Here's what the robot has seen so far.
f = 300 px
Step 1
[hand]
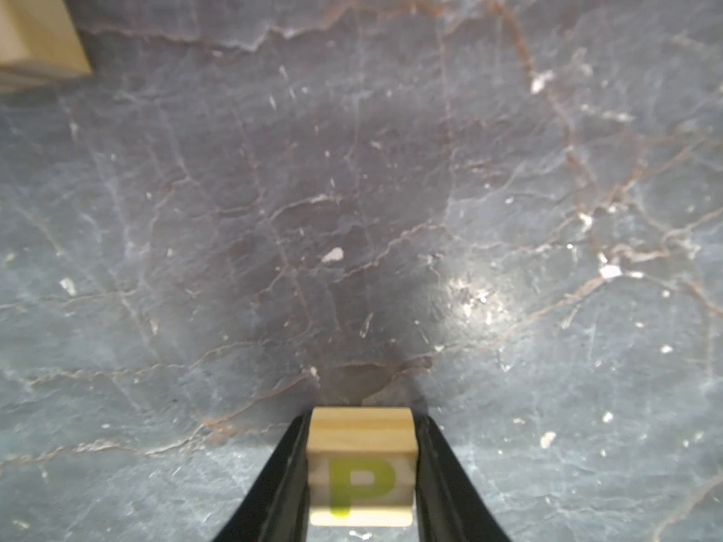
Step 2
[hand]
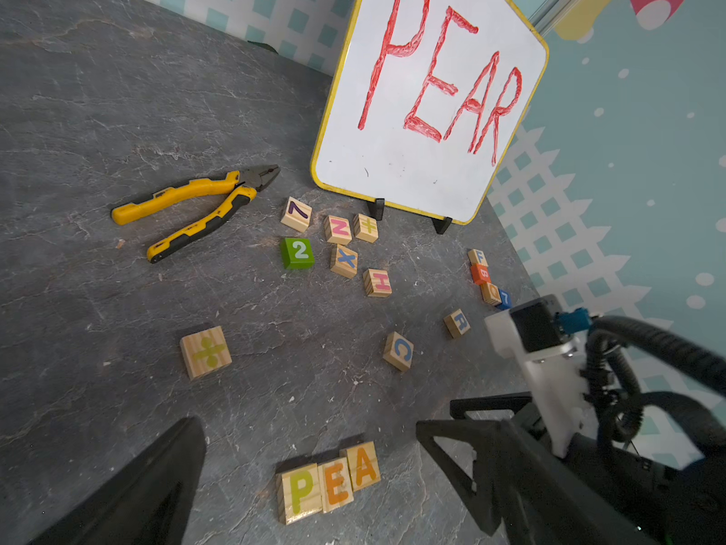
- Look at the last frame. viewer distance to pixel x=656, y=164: 566 millimetres.
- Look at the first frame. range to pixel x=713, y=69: 62 millimetres.
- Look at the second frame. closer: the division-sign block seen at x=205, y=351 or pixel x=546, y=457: Pixel x=546, y=457.
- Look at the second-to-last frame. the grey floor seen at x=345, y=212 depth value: 73 millimetres.
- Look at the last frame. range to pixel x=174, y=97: 325 millimetres.
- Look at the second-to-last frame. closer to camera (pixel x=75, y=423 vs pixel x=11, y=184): Pixel x=11, y=184.
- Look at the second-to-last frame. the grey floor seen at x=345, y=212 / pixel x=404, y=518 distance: 83 millimetres.
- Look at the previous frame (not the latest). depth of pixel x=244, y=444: 99 millimetres.
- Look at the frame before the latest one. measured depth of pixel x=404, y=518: 88 millimetres.
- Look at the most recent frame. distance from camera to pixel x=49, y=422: 174 millimetres.
